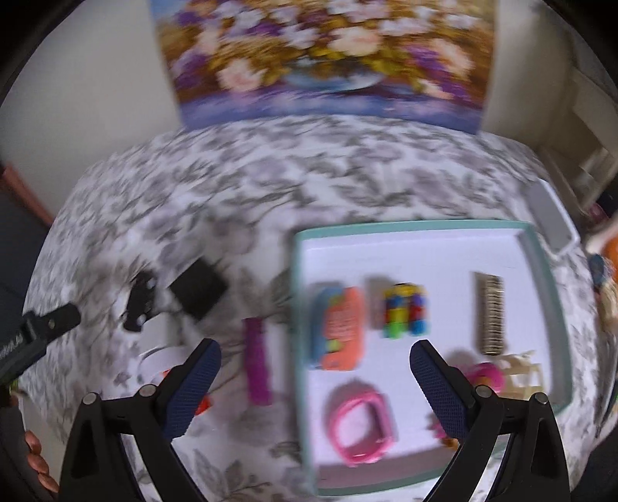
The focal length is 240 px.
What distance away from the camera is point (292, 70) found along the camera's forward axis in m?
0.28

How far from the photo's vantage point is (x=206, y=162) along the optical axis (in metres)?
0.32

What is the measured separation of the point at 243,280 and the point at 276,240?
2.14 inches

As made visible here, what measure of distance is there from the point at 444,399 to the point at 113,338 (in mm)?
336

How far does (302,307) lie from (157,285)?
182mm

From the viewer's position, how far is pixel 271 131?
0.34 m

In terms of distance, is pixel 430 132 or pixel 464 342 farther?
pixel 430 132

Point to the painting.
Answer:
(328, 58)

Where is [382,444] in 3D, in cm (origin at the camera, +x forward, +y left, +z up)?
(14.4, -5.4, -13.4)

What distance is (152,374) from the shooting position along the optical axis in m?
0.15

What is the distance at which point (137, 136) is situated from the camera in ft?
1.35

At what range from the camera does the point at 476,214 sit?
242 mm

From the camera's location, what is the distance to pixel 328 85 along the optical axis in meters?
0.30

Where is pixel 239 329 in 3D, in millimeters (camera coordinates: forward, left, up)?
(211, 69, -53)

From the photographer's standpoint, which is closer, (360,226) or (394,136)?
(360,226)

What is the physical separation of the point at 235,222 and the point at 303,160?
0.396 feet

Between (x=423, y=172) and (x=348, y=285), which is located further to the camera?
(x=423, y=172)

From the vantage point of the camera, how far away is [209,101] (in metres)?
0.33
